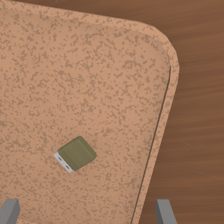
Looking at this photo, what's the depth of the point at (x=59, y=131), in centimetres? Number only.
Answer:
25.2
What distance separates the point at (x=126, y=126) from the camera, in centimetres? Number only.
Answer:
23.9
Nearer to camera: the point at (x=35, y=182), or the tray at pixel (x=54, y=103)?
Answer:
tray at pixel (x=54, y=103)
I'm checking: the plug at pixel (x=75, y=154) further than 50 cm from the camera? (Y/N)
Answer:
N
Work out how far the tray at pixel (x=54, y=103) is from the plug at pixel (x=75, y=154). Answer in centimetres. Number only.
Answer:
5.6
